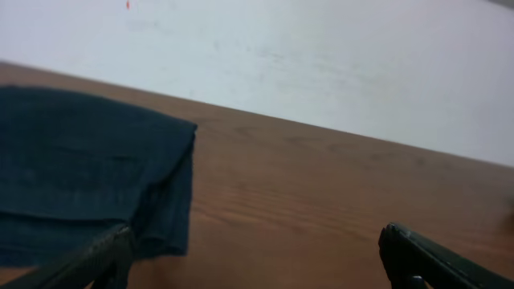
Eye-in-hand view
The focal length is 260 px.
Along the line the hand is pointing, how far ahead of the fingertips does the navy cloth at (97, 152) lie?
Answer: about 19.2 cm
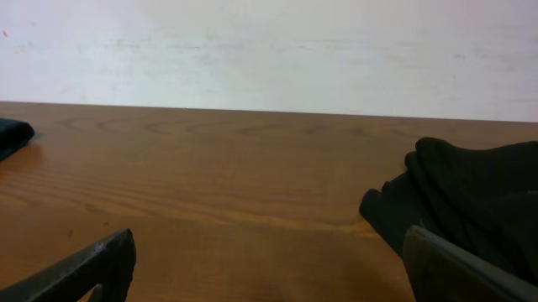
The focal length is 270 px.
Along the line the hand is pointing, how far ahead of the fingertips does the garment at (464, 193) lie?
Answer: about 16.6 cm
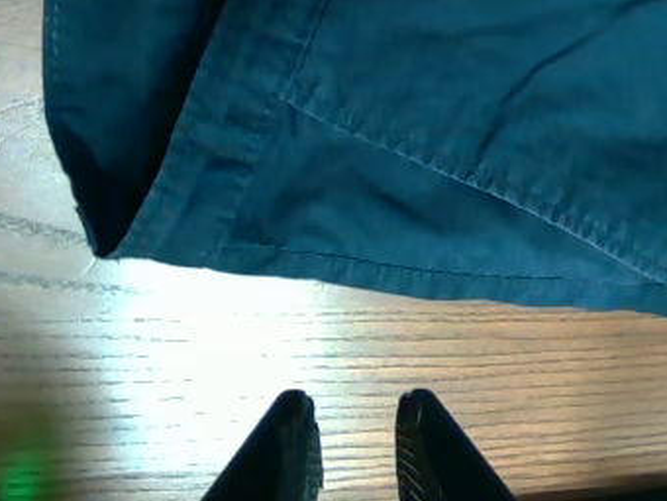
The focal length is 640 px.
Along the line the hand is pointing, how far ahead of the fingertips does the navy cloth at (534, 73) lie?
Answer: about 11.5 cm
